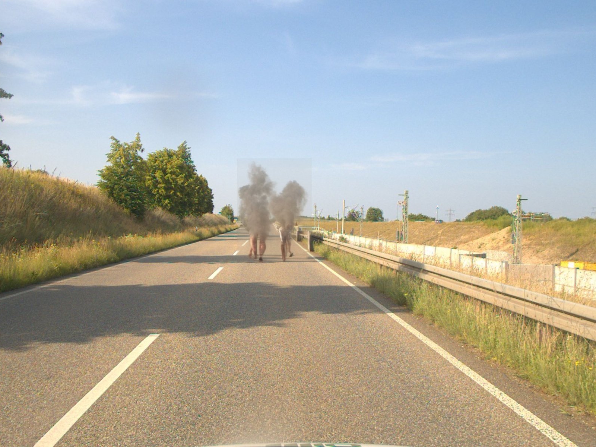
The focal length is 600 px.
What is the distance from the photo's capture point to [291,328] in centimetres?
882

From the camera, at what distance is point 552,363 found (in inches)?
236

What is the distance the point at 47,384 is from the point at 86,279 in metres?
10.6

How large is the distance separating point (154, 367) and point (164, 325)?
268 cm

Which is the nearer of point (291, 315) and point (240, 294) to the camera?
point (291, 315)

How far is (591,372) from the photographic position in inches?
215

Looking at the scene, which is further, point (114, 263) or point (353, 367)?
point (114, 263)

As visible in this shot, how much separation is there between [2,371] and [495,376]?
16.4 ft

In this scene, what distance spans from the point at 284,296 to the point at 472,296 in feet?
14.5

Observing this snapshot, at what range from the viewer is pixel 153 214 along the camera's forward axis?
5726cm

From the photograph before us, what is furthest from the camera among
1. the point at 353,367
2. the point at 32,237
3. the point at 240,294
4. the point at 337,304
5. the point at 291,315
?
the point at 32,237

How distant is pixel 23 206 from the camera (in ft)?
82.6

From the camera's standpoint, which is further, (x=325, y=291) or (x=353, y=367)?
(x=325, y=291)

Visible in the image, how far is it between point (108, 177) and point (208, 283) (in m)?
35.1

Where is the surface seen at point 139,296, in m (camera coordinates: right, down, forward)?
(-3.20, 1.40, 12.02)

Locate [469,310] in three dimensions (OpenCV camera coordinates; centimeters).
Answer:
(240, 116, 853)

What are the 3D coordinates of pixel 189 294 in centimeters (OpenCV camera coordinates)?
(-226, 141, 1253)

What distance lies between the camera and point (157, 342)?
7.54 m

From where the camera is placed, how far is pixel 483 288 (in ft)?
29.9

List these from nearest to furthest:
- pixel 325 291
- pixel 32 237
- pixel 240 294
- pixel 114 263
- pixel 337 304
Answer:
pixel 337 304 < pixel 240 294 < pixel 325 291 < pixel 114 263 < pixel 32 237

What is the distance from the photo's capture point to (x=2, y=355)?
22.3ft

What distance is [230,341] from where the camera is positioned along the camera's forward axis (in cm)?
775

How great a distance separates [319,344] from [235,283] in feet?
25.2
